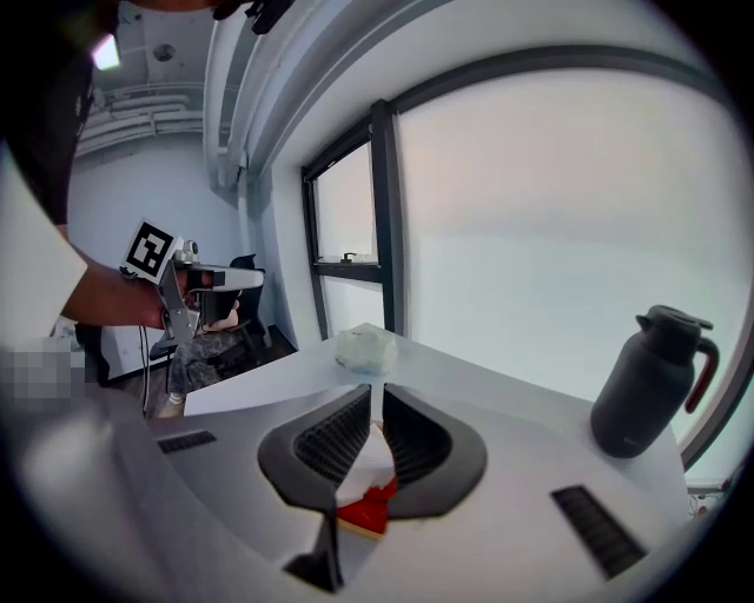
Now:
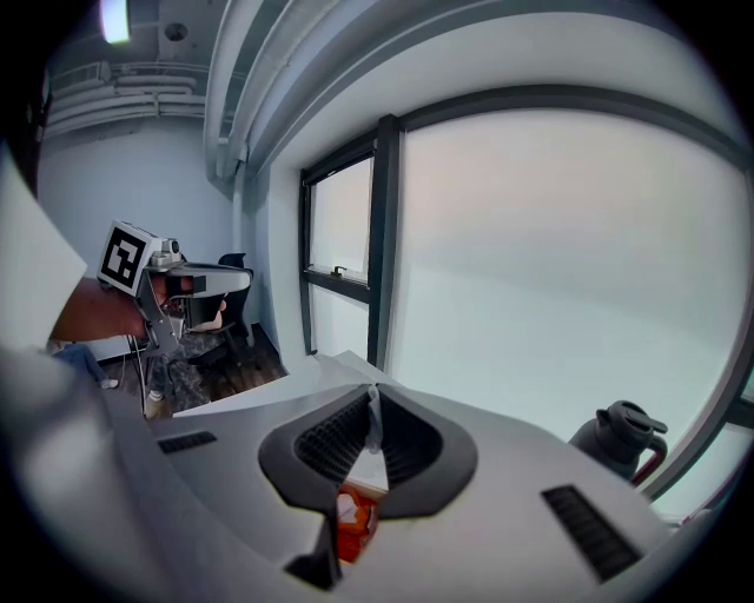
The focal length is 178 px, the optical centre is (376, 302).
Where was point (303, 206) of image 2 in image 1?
[307, 202]
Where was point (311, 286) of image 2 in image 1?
[322, 278]
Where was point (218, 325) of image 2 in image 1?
[234, 323]
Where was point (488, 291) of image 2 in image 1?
[498, 250]
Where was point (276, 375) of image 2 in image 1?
hidden
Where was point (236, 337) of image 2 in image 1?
[253, 335]
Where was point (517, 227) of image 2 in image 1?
[517, 184]
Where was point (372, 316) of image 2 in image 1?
[386, 295]
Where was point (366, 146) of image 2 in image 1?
[362, 132]
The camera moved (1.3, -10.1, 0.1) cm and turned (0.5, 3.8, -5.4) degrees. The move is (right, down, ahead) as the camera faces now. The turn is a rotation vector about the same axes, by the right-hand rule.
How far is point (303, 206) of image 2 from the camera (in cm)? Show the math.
Same point in image 1: (307, 202)
Lens distortion: too large to triangulate
Depth by eye ≈ 128.1 cm
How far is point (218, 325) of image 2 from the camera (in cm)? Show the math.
Same point in image 1: (234, 323)
Lens distortion: too large to triangulate
Depth by eye ≈ 99.0 cm
